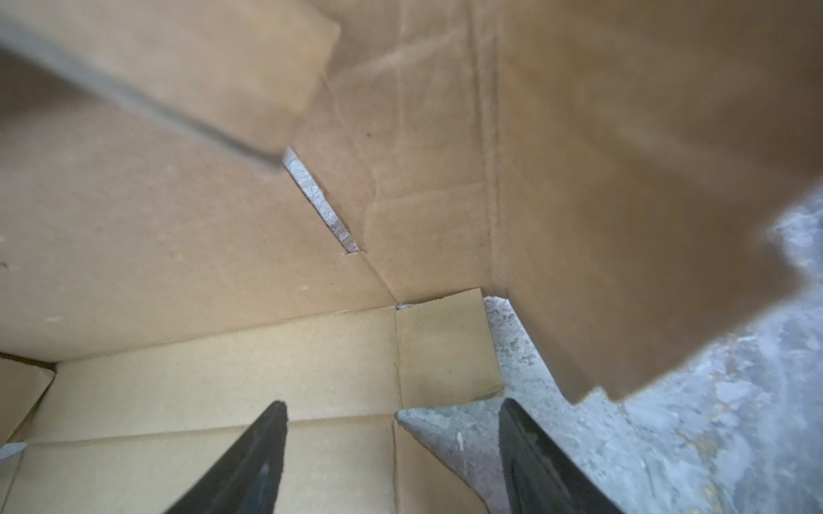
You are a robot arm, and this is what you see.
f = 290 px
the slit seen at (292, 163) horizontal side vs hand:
left
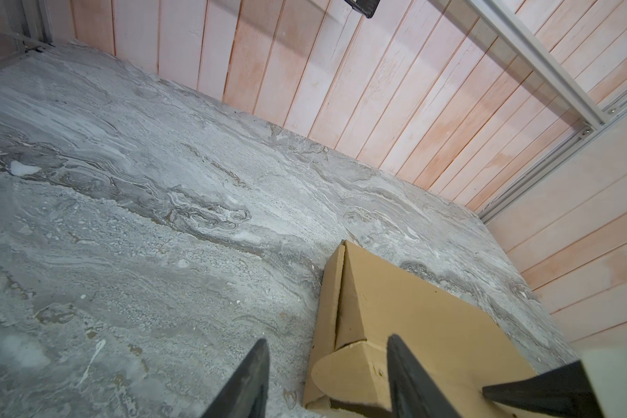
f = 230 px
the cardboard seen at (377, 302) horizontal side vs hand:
right
